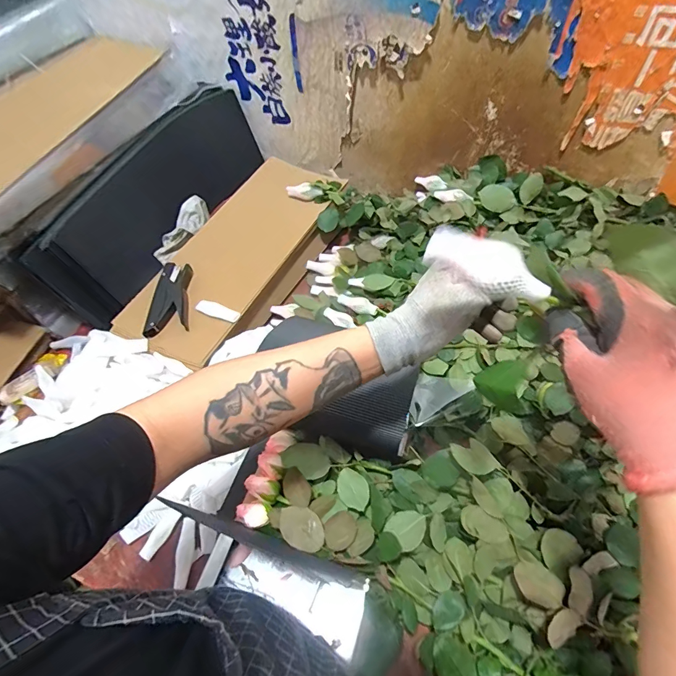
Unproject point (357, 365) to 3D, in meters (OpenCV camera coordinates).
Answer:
(0.016, 0.024, 0.334)

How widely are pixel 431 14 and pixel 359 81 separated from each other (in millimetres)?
172

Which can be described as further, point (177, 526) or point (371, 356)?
point (177, 526)

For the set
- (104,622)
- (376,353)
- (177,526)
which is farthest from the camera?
(177,526)

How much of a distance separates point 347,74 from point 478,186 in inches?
13.67

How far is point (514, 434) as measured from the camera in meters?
0.576

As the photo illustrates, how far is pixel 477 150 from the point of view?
0.808 metres

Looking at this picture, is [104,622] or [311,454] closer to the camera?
[104,622]

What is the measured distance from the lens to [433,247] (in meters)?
0.248

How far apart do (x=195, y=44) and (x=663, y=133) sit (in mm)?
916

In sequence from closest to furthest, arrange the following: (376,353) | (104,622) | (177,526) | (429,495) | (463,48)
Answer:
1. (104,622)
2. (376,353)
3. (429,495)
4. (177,526)
5. (463,48)

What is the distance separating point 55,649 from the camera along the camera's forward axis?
0.196 metres

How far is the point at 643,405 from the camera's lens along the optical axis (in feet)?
0.739

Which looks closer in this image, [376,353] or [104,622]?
[104,622]

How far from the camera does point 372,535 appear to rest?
1.580 feet

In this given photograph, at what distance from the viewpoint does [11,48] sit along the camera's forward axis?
29.75 inches

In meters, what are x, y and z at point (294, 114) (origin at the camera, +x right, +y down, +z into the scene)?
(-0.100, -0.512, 0.892)

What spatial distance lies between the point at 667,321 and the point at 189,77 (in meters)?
0.982

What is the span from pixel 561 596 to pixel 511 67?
31.19 inches

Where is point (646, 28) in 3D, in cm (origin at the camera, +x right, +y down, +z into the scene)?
(45.5, -45.7, 57.5)

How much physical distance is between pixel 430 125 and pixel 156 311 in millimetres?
659

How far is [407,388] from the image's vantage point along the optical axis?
479 millimetres

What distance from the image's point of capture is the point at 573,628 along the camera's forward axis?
0.411m
